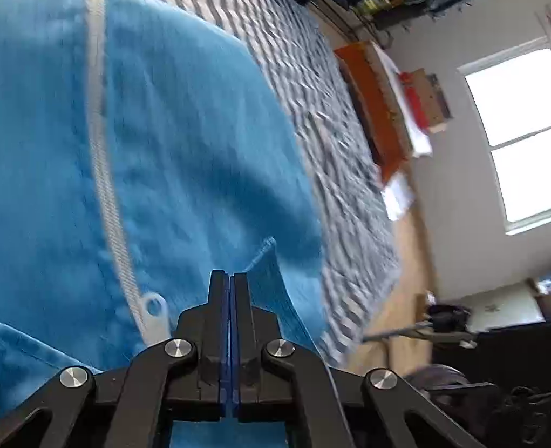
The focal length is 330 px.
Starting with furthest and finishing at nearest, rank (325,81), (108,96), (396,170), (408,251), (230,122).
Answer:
(408,251), (396,170), (325,81), (230,122), (108,96)

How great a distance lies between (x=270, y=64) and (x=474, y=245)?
11.346 ft

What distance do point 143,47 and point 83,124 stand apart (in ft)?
0.162

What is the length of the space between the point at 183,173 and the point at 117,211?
4.2 centimetres

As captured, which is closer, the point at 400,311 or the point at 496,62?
the point at 400,311

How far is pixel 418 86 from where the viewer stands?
2000 millimetres

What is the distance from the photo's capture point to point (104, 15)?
10.7 centimetres

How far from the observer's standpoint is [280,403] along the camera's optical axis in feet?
0.242

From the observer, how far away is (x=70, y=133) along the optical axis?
0.346ft

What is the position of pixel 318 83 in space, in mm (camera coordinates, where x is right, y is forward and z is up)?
(66, 444, 198)

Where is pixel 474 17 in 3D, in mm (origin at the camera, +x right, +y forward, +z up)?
(2049, 2362, 1916)

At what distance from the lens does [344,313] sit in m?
0.338

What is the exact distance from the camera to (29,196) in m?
0.092

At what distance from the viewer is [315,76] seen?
450 mm

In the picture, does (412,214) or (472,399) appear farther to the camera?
(412,214)

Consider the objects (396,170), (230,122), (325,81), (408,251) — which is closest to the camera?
(230,122)

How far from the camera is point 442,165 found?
3.018 meters

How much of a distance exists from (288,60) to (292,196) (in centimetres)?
25.0

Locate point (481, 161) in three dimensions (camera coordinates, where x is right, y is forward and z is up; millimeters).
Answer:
(2078, 2817, 564)

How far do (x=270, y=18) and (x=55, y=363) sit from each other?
434mm

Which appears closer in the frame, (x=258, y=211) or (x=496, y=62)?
(x=258, y=211)

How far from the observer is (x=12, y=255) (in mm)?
85

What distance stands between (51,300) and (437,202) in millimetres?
3510
